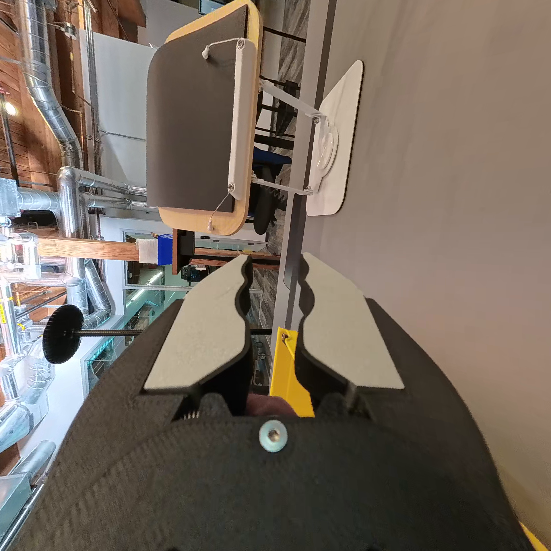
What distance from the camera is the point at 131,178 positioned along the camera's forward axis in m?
4.072

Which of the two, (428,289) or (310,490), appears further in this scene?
(428,289)

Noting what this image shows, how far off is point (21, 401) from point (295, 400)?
361.3 cm

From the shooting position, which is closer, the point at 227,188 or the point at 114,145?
the point at 227,188

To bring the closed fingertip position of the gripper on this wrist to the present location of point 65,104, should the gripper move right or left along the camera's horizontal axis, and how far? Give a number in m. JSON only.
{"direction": "left", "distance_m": 2.811}

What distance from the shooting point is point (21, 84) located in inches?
117.39

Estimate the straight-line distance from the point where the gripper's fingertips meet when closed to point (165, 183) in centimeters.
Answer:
43.1

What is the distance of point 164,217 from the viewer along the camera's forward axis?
0.486m

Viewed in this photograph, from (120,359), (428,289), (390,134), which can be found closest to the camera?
(120,359)

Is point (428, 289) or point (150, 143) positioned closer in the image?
point (428, 289)

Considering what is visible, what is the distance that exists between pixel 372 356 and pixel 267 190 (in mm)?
1800

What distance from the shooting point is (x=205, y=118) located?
38.8 centimetres

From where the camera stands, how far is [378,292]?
281 millimetres

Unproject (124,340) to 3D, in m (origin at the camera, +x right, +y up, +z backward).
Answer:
(-2.752, -1.194, -4.226)

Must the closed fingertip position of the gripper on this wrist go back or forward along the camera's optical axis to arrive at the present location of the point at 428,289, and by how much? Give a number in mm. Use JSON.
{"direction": "forward", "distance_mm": 73}

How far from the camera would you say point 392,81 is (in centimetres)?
27.8

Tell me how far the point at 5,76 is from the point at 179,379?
4860mm

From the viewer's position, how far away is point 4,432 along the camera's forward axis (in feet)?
7.476

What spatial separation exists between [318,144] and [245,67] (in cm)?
19.2

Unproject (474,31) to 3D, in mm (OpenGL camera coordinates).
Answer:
(161, 197, -187)

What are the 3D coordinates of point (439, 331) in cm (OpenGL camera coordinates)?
(14.4, -5.0, -20.3)

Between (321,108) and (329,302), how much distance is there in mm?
518

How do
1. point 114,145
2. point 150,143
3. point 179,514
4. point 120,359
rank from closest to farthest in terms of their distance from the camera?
point 179,514, point 120,359, point 150,143, point 114,145

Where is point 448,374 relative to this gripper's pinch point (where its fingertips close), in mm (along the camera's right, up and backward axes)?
(144, -93, -50)

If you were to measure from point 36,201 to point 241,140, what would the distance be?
3098mm

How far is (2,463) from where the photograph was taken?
2.736 m

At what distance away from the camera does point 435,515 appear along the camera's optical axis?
0.128ft
